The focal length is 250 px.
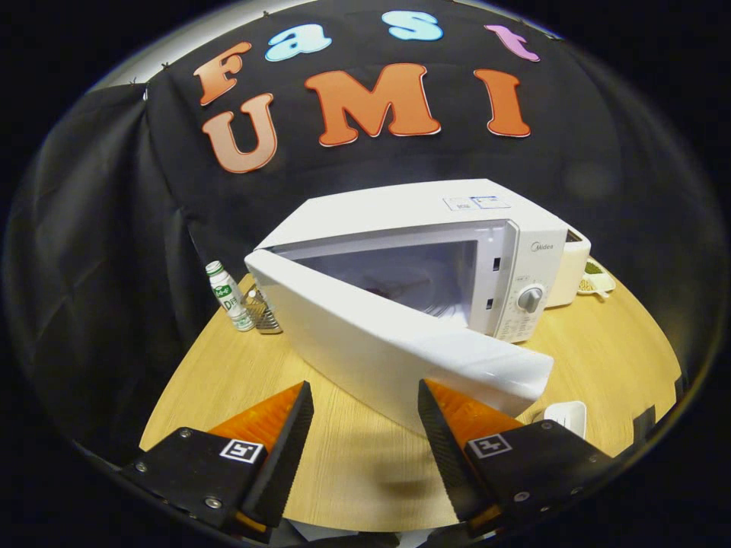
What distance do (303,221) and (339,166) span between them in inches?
15.97

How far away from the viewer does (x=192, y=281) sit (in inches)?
34.18

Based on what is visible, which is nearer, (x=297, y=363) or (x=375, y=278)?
(x=297, y=363)

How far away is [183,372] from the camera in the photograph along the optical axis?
0.437 m

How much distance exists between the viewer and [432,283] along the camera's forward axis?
0.487 meters

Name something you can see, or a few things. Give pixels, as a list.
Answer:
- microwave (429,251)
- worktop (612,358)

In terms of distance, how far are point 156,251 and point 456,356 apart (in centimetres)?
102.3

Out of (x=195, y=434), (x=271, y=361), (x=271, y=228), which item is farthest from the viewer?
(x=271, y=228)

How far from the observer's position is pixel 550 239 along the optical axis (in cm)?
23.5

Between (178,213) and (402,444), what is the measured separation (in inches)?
43.07

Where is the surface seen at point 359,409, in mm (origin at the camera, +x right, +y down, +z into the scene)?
(-9, 236, 327)

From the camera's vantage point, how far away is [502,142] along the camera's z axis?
0.559 metres

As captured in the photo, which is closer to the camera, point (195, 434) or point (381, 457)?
point (195, 434)

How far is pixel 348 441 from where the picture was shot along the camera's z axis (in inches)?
11.13

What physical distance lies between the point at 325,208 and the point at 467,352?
36.2 cm

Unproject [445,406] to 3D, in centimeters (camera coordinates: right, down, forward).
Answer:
(4.0, 7.4, 10.2)

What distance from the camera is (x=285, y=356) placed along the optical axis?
0.449 meters

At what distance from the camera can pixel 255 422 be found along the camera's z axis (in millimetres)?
86
